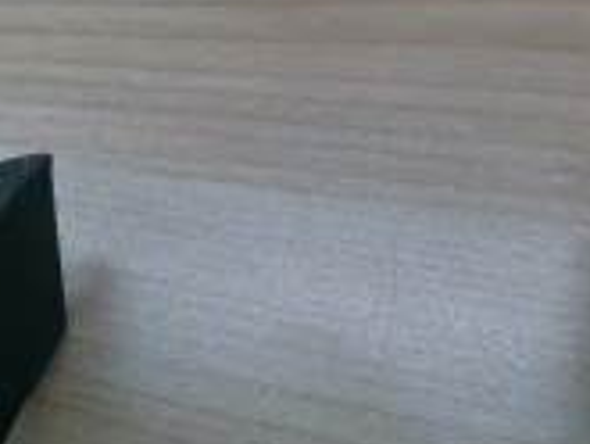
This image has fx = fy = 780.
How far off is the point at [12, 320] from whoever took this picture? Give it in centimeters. 7.7
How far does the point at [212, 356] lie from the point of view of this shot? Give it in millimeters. 103
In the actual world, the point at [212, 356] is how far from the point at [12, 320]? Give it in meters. 0.032
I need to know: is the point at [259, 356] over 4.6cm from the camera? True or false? True.
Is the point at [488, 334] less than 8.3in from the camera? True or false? True.
